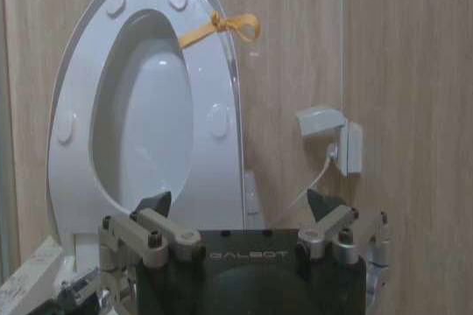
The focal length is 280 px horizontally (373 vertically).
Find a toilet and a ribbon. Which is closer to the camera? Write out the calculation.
Toilet: at (145, 116), depth: about 60.6 cm
Ribbon: at (196, 34), depth: about 54.6 cm
Compare the depths: 54.6 < 60.6
Answer: ribbon
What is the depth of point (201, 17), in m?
0.553
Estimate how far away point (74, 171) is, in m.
0.527
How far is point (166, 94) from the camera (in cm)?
60.6
